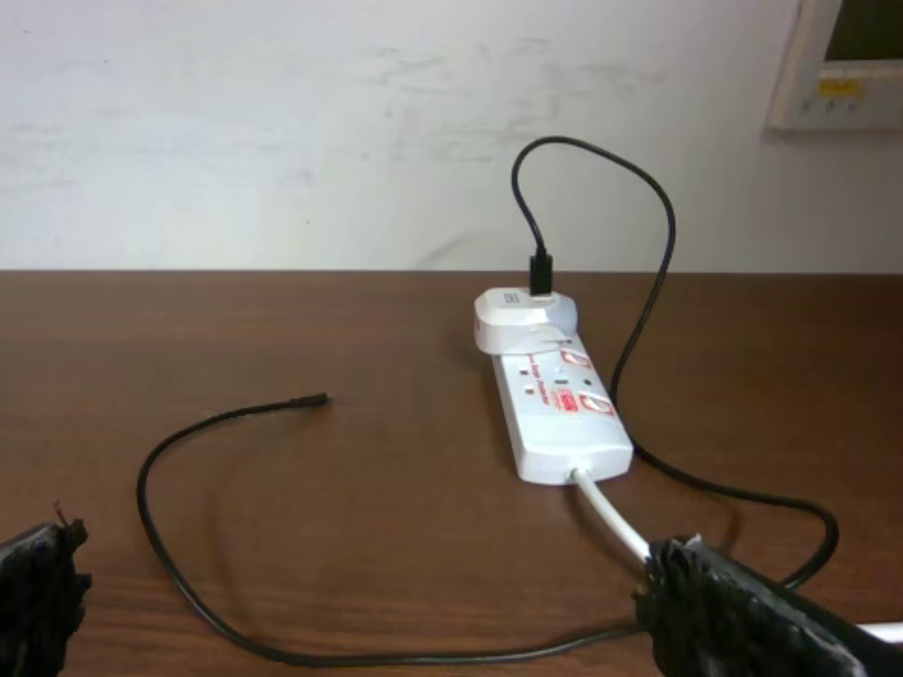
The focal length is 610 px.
### What advance is still needed to bring the fingertips level with the white socket at (x=554, y=393)?
A) 0.12 metres B) 0.18 metres C) 0.26 metres D) 0.09 metres
C

### Do I correct left or right to get aligned with the white socket at (x=554, y=393)?
A) right B) left
A

